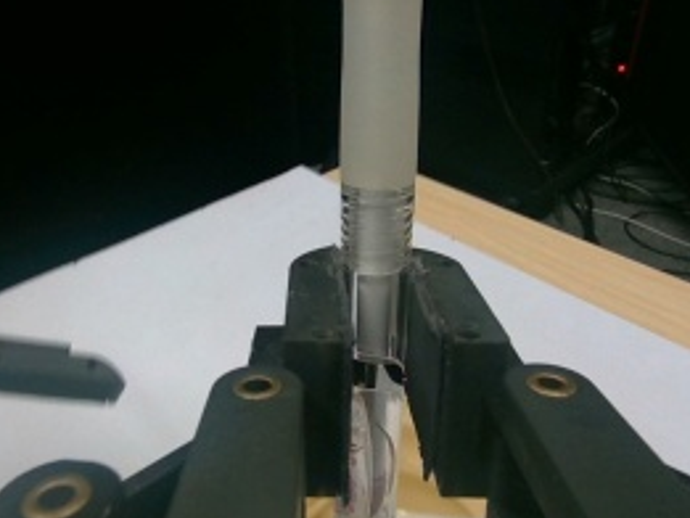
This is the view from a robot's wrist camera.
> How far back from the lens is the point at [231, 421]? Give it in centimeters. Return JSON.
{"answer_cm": 6.6}
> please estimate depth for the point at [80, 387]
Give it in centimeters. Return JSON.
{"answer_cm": 17.9}
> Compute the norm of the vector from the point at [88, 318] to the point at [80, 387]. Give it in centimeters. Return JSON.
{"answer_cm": 24.5}
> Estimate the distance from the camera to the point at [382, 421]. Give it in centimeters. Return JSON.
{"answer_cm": 10.6}
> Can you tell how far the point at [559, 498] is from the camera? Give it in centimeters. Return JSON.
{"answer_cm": 5.8}
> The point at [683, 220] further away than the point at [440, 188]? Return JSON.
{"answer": true}
